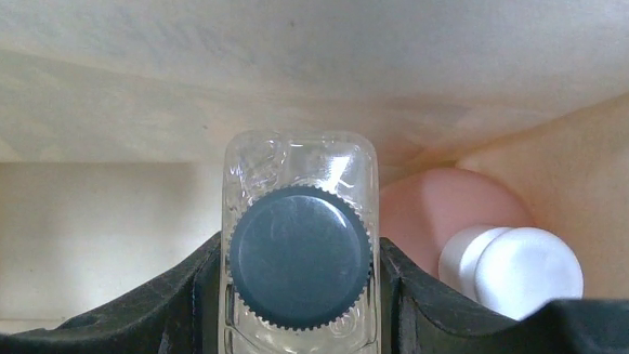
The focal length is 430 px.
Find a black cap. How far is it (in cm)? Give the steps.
Position in the image: (300, 248)
Opposite edges: (268, 194), (332, 321)
Apparent size = √((332 - 268)² + (321 - 194)²) = 142 px
Real size ≈ 3.4 cm
Distance = focal length · real size / apparent size = 430 · 3.4 / 142 = 10.3 cm
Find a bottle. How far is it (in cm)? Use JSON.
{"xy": [298, 327], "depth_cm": 10.1}
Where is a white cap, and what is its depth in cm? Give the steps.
Position in the image: (509, 270)
Opposite edges: (439, 271), (581, 274)
Apparent size = √((581 - 439)² + (274 - 271)²) = 142 px
Real size ≈ 3.9 cm
Distance = focal length · real size / apparent size = 430 · 3.9 / 142 = 11.8 cm
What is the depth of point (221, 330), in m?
0.114
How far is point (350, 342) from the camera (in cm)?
11.3
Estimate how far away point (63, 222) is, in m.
0.279
